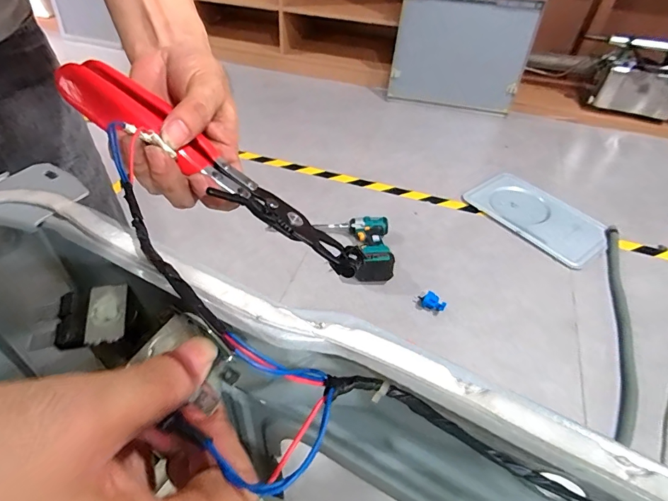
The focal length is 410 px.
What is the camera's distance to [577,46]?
6.215 feet

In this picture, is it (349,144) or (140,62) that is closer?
(140,62)

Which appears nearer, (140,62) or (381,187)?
(140,62)

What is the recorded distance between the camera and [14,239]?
225 millimetres

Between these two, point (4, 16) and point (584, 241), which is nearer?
point (4, 16)

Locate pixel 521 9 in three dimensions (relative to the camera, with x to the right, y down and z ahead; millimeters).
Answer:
(787, -1017, 1780)

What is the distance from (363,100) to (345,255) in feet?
6.300

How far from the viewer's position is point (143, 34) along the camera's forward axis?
291 millimetres

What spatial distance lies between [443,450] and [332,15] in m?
2.269

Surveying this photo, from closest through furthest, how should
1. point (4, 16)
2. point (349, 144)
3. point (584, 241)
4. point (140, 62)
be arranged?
1. point (140, 62)
2. point (4, 16)
3. point (584, 241)
4. point (349, 144)

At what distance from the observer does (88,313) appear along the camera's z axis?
162 mm

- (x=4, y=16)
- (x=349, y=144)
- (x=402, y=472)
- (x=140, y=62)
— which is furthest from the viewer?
(x=349, y=144)

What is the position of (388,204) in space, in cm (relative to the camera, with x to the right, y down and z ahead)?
(19.9, -17.1, 152.7)

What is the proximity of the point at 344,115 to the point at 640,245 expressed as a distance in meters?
1.284

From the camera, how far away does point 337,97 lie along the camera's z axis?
2.086 metres

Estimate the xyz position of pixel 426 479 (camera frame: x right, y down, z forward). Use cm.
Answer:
(5.3, 13.4, 24.3)

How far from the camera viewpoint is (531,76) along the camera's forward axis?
6.805 feet

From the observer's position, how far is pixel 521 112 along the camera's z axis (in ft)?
6.769

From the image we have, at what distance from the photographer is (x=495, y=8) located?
5.886ft

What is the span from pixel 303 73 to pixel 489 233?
53.33 inches

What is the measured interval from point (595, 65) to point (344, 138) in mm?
1126

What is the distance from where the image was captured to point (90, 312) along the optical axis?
0.162 metres

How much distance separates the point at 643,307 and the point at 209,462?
56.44 inches
